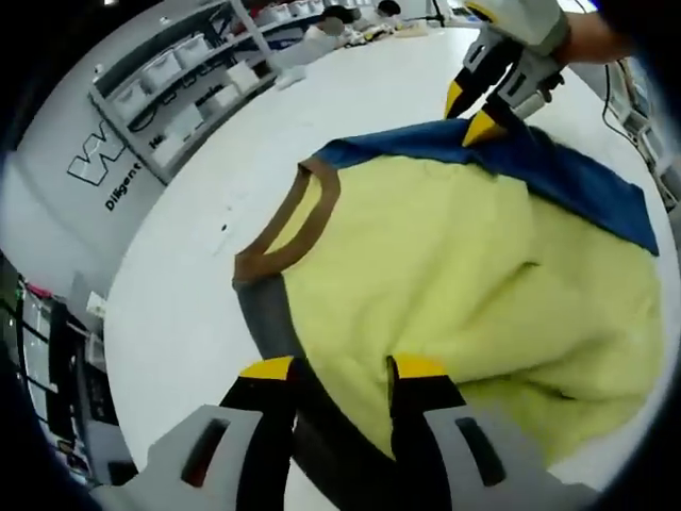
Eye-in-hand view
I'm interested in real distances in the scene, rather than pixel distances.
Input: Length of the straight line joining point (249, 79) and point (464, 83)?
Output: roughly 2279 millimetres
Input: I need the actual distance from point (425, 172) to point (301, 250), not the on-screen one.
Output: roughly 123 millimetres
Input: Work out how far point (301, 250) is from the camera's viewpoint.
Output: roughly 180 millimetres
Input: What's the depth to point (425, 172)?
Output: roughly 176 millimetres
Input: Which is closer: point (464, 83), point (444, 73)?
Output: point (464, 83)
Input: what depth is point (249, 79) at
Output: roughly 1524 millimetres
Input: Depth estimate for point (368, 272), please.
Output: roughly 149 millimetres
